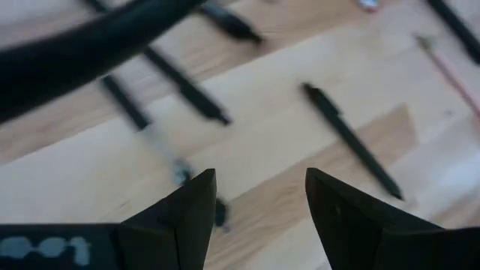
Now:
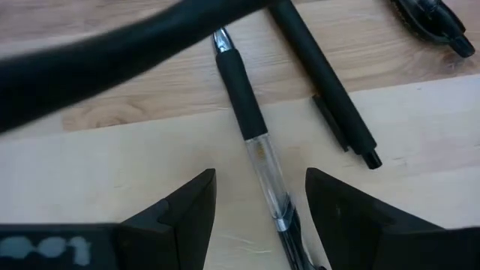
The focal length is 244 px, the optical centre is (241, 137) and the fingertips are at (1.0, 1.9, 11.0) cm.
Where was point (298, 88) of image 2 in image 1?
[167, 87]
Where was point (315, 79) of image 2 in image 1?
[176, 78]
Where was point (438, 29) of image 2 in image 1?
[239, 31]
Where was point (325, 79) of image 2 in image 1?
[183, 77]
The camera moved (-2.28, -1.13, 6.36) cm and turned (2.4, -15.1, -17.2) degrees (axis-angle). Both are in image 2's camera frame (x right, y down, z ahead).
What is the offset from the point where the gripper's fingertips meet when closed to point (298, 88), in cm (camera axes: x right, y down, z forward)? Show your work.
Match in image 1: (167, 87)
Lens distortion: small
Without the rotation = (167, 87) rotated by (-2.4, 15.1, 17.2) degrees = (248, 90)
Parallax in x = 248 - 298 = -50 px
Pixels from centre = 248 - 241 = 7 px
Depth = (focal length · move right - pixels from centre · move ahead) / parallax = (244 · (-2.28) - 7 · 6.36) / (-50) = (-556.32 - 44.52) / (-50) = -600.84 / (-50) = 12.0 cm
Right of the camera = (x - centre x) · depth / focal length = (298 - 241) · 12.0 / 244 = 2.8 cm
Down from the camera = (y - centre y) · depth / focal length = (88 - 137) · 12.0 / 244 = -2.4 cm
From the fingertips = (right, down, depth) - fingertips = (2.8, -2.4, 12.0) - (1.0, 1.9, 11.0) = (1.8, -4.3, 1.0) cm
Between the fingers? no
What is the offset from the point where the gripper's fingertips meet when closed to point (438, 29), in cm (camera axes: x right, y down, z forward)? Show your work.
Match in image 1: (239, 31)
Lens distortion: small
Without the rotation = (239, 31) rotated by (-2.4, 15.1, 17.2) degrees = (335, 52)
Parallax in x = 335 - 438 = -103 px
Pixels from centre = 335 - 241 = 94 px
Depth = (focal length · move right - pixels from centre · move ahead) / parallax = (244 · (-2.28) - 94 · 6.36) / (-103) = (-556.32 - 597.84) / (-103) = -1154.16 / (-103) = 11.2 cm
Right of the camera ≈ 9.2 cm
Down from the camera ≈ -5.0 cm
From the fingertips = (right, down, depth) - fingertips = (9.2, -5.0, 11.2) - (1.0, 1.9, 11.0) = (8.2, -6.9, 0.2) cm
Between the fingers? no
